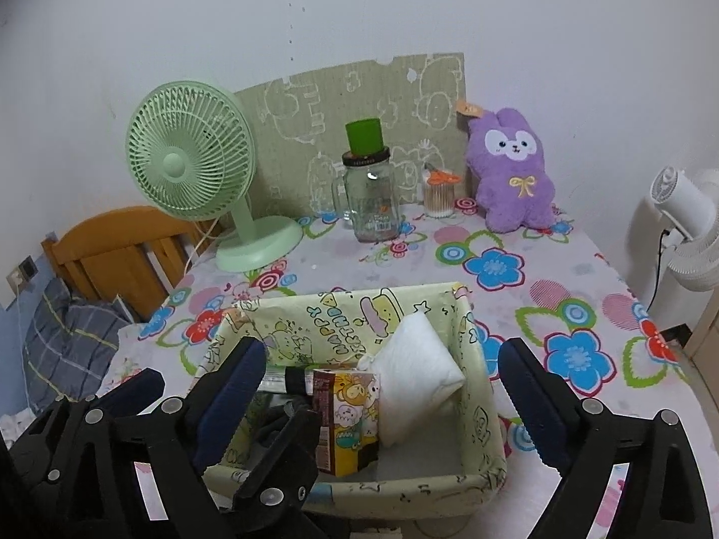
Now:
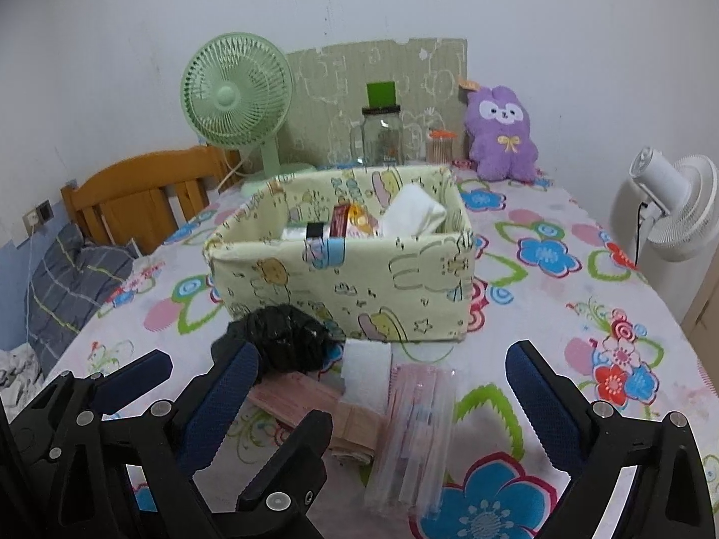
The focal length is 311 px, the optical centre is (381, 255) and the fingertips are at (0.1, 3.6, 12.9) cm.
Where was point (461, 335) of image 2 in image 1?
[479, 503]
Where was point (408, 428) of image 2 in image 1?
out of view
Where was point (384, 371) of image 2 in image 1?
out of view
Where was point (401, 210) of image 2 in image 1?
[403, 361]
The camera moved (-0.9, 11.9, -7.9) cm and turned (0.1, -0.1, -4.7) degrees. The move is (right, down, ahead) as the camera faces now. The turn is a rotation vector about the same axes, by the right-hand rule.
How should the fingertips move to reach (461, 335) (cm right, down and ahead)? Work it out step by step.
Same point in image 1: (479, 503)
Lens distortion: too large to triangulate
Depth by eye ≈ 23.1 cm
Right of the camera ≈ 6.3 cm
Down from the camera ≈ 6.2 cm
Offset = (right, down, depth) - fingertips = (6.3, 6.2, 23.1) - (0.1, 3.6, 12.9) = (6.2, 2.6, 10.2) cm
Between the fingers? no
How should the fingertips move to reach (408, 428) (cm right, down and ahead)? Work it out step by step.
Same point in image 1: out of view, so can't triangulate
Depth by eye ≈ 15.9 cm
Right of the camera ≈ 1.6 cm
Down from the camera ≈ 10.0 cm
Offset = (right, down, depth) - fingertips = (1.6, 10.0, 15.9) - (0.1, 3.6, 12.9) = (1.5, 6.4, 3.0) cm
Between the fingers? no
